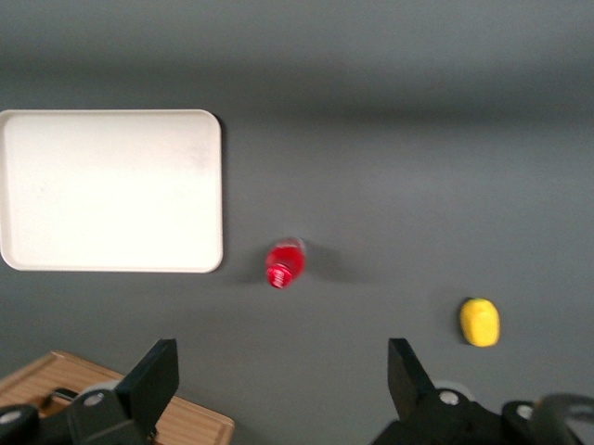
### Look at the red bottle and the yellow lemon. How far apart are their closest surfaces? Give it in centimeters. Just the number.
27.4

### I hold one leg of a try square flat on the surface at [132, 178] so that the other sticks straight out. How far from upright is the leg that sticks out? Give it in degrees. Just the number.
0

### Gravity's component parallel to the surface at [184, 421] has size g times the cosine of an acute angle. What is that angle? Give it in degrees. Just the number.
3

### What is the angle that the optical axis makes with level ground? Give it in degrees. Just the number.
85

